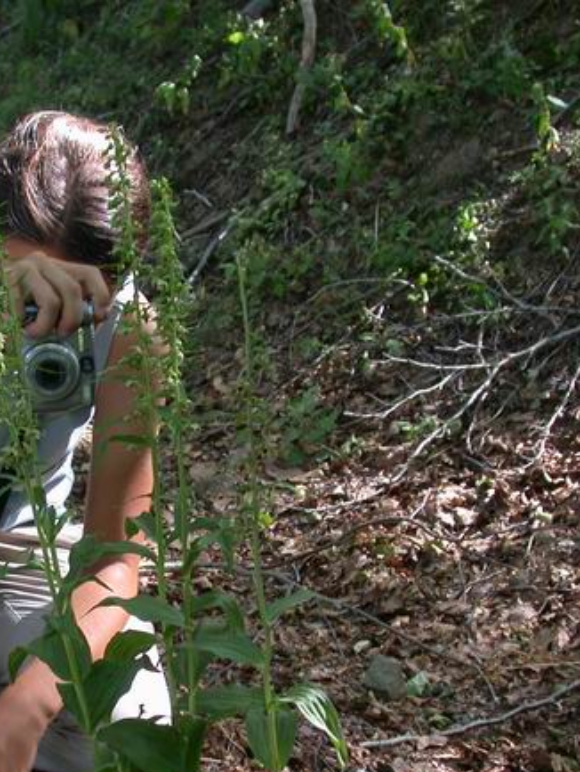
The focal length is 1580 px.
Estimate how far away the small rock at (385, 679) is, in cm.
364.8
